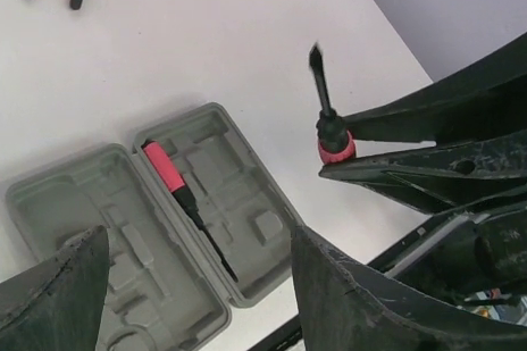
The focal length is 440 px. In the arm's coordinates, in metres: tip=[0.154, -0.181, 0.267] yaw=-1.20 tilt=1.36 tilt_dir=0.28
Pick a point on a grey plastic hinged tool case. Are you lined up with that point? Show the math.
Grey plastic hinged tool case: pixel (170, 291)
Going straight down, the gripper lands at: (80, 337)
Offset right in the image ≈ 0.075 m
Offset up in the image ≈ 0.043 m
Image right, in the arm's axes = (cos(yaw), sin(yaw)) = (cos(-1.20), sin(-1.20)) = (0.362, -0.932)
Image up, in the arm's axes = (-sin(yaw), cos(yaw)) = (0.932, 0.362)
Move = offset right · image right + offset up · image up = 0.075 · (0.362, -0.932) + 0.043 · (0.932, 0.362) = (0.067, -0.054) m
Target = tip + move = (0.154, -0.181) + (0.067, -0.054) = (0.221, -0.235) m
Distance to move = √(0.067² + (-0.054)²) = 0.086 m
Lined up (within 0.02 m)? 0.086 ≥ 0.02, so no
